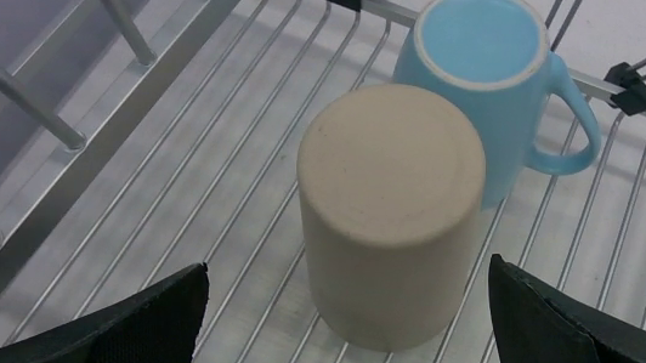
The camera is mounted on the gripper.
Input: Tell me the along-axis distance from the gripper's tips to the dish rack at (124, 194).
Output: 158 mm.
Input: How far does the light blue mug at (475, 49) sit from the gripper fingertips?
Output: 119 mm.
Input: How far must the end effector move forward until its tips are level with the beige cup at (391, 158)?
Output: 35 mm.
